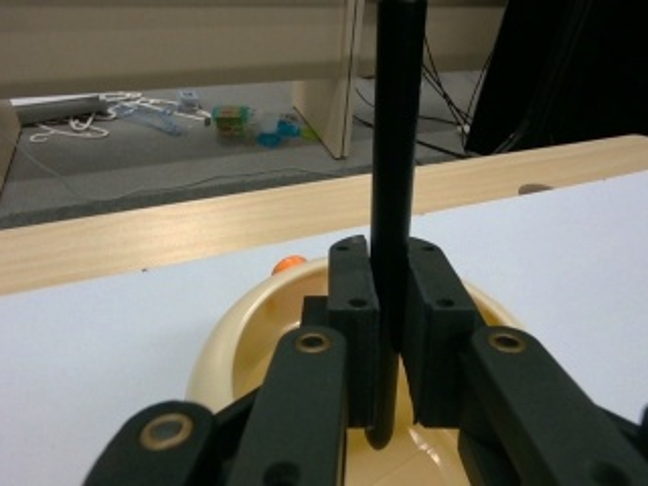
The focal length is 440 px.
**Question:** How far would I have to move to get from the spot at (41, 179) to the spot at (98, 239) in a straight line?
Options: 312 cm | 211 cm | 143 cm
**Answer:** 143 cm

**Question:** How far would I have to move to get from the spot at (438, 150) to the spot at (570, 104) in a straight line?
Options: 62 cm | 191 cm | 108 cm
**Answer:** 62 cm

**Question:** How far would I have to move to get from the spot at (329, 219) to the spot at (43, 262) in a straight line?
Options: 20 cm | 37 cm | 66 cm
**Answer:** 20 cm

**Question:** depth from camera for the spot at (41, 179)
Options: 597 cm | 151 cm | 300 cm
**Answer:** 151 cm

